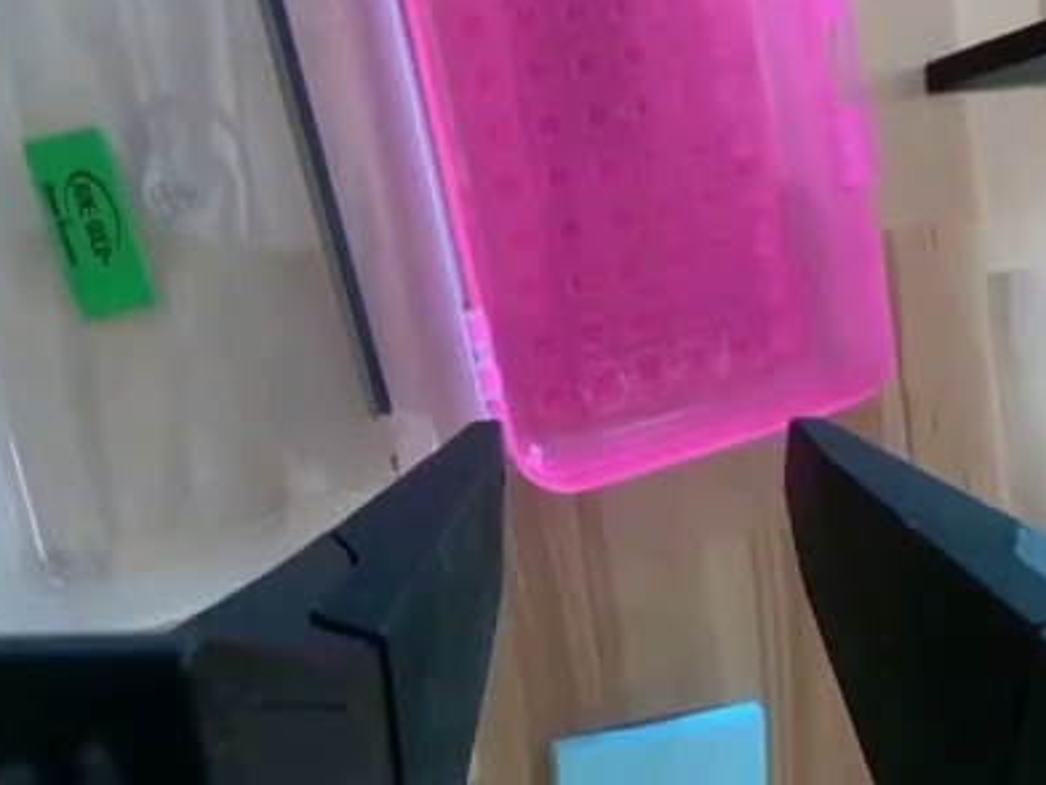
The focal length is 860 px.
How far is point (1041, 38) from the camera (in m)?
0.274
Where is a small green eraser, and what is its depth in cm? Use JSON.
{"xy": [70, 158], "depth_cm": 22.8}
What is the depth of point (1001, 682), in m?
0.062
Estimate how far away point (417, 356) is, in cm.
26.0
